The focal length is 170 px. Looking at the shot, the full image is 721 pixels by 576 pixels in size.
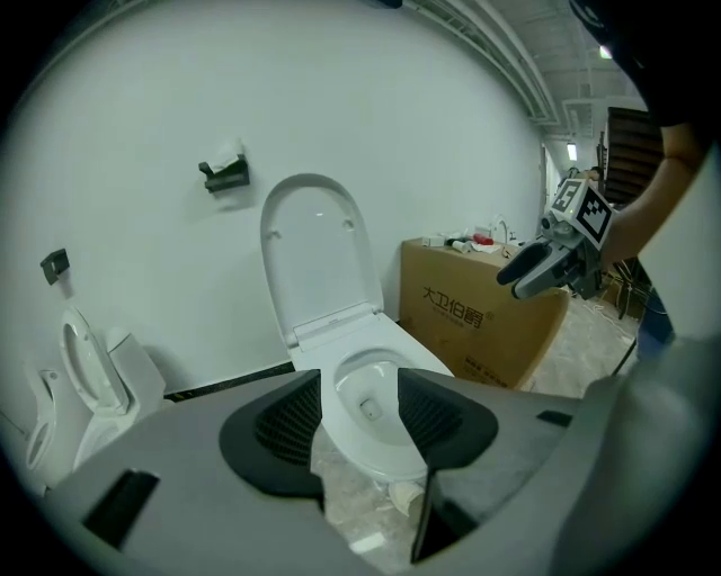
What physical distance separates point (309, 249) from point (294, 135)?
524mm

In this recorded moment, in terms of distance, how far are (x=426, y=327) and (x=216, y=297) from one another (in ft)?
3.63

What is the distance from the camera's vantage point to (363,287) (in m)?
0.68

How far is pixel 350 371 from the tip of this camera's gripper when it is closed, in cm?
56.5

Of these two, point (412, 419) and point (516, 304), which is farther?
point (516, 304)

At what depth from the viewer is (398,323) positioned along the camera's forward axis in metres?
1.23

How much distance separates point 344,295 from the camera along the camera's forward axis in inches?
25.56

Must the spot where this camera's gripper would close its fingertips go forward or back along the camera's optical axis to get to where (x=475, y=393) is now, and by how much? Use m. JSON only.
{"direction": "back", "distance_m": 0.054}

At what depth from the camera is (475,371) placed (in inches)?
26.26

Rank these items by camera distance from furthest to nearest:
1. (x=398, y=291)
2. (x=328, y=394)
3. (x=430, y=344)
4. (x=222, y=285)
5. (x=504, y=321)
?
(x=398, y=291), (x=430, y=344), (x=222, y=285), (x=504, y=321), (x=328, y=394)

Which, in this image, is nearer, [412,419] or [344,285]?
[412,419]

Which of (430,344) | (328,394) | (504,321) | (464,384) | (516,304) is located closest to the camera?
(464,384)

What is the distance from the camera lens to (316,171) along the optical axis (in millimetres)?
649

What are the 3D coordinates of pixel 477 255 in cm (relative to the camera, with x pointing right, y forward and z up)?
(52.2, 66.2, 14.6)

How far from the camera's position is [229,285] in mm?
661

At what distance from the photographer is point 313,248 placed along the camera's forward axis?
564mm

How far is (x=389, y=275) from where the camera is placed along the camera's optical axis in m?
1.03

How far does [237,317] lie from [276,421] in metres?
0.88

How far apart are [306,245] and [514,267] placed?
1.823 feet

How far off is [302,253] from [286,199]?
7.31 inches

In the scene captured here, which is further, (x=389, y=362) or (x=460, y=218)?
(x=460, y=218)

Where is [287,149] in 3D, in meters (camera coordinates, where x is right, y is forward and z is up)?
(-0.298, 0.563, 0.585)

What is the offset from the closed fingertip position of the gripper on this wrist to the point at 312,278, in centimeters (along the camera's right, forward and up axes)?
(-17.0, 47.0, 9.0)

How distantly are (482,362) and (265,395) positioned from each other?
0.87m

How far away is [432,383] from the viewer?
0.07 metres

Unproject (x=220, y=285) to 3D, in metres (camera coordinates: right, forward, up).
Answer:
(-0.623, 0.641, 0.016)

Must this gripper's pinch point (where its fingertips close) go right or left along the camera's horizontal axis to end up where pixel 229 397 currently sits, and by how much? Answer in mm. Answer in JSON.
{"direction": "left", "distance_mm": 62}
